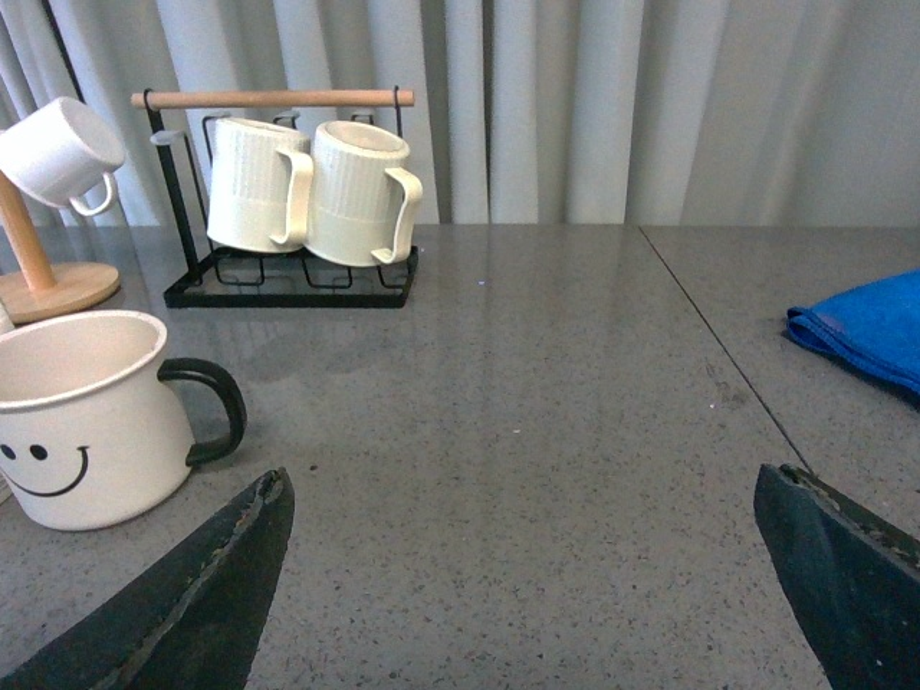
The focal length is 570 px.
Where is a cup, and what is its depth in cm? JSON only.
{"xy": [86, 417], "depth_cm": 25.7}
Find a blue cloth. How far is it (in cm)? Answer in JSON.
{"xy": [863, 332], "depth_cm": 41.8}
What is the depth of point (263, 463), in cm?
33.3
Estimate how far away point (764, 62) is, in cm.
64.3
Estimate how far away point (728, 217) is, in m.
0.733
